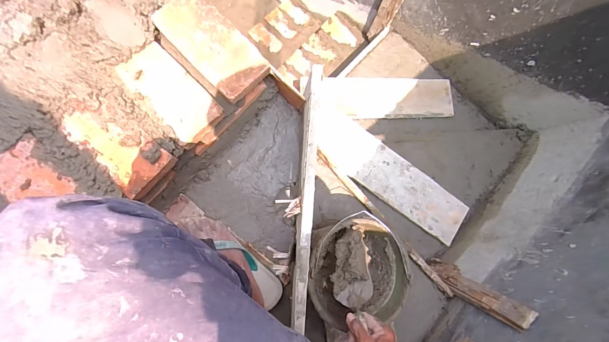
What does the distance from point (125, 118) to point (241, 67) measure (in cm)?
20.8

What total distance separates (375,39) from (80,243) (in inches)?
54.11

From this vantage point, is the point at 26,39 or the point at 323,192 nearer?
the point at 26,39

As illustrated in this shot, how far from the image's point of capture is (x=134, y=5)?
1.662 ft

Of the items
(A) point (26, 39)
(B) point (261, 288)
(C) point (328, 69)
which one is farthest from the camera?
(C) point (328, 69)

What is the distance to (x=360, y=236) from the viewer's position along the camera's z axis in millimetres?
664

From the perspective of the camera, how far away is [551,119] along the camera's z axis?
116.2 centimetres

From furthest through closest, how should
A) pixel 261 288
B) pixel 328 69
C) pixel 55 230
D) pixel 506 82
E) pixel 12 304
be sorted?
pixel 328 69
pixel 506 82
pixel 261 288
pixel 55 230
pixel 12 304

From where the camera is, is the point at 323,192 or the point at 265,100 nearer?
the point at 265,100

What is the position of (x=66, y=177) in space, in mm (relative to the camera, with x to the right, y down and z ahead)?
(-373, 11, 485)

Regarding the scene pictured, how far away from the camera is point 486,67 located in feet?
3.898

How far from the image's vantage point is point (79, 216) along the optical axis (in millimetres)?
207

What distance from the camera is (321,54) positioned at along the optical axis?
58.70 inches

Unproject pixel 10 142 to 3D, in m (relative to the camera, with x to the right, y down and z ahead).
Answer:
(-0.451, -0.044, 0.476)

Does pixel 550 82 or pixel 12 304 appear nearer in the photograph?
pixel 12 304

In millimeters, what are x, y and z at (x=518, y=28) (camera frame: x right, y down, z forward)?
(689, -460, 999)

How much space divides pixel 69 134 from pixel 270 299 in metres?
0.464

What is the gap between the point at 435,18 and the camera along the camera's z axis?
117.4 centimetres

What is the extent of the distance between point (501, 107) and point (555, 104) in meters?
0.198

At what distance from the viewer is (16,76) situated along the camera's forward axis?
0.478 m

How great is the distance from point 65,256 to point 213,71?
405mm

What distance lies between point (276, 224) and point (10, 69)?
0.517m

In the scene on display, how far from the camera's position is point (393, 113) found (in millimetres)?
1280
